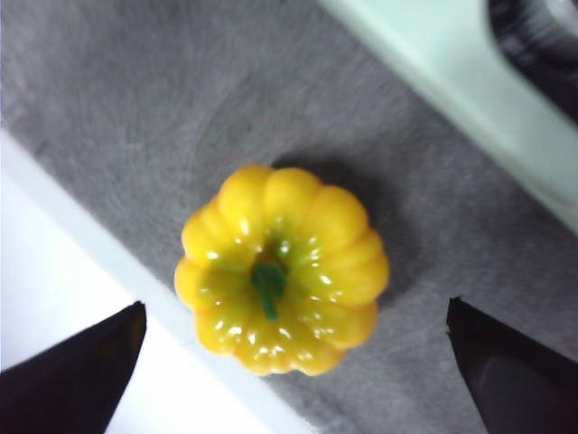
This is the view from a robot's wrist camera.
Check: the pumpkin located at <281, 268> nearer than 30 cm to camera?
Yep
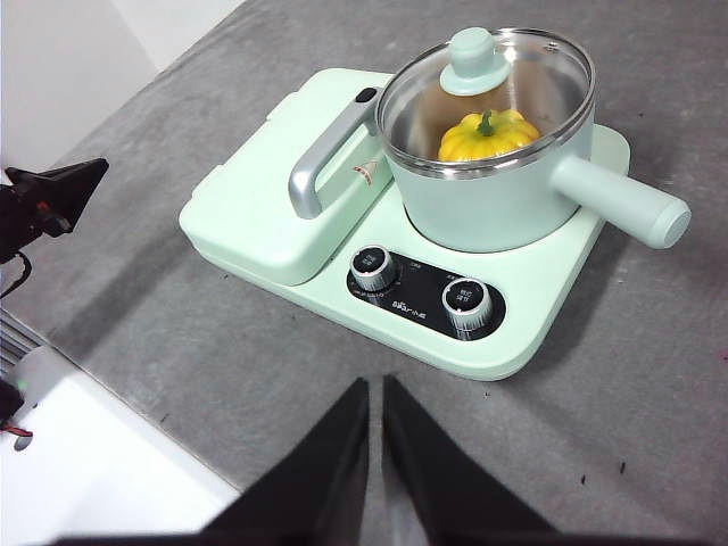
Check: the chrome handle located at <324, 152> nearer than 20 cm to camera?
Nope
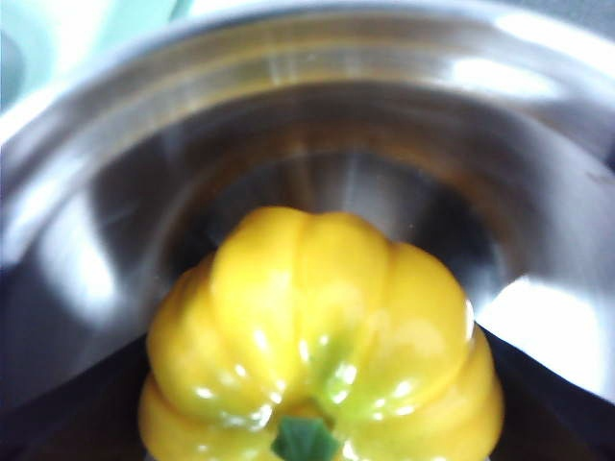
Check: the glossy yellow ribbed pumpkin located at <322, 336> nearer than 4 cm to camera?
Nope
